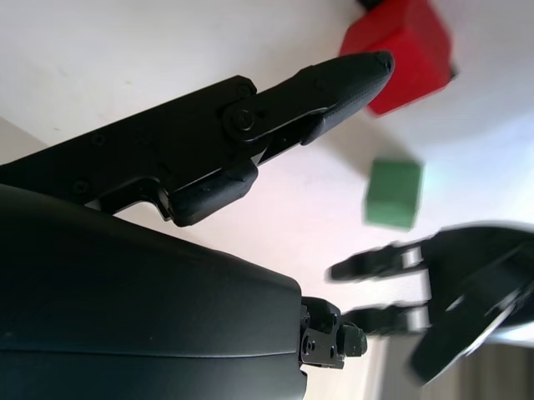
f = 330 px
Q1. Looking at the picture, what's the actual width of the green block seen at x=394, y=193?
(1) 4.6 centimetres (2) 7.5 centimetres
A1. 1

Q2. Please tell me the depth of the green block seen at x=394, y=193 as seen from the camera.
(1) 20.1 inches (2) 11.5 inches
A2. 2

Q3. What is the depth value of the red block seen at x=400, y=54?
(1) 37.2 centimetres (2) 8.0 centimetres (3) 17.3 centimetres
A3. 3

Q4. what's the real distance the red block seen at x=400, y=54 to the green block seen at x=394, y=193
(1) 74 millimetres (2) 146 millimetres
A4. 2

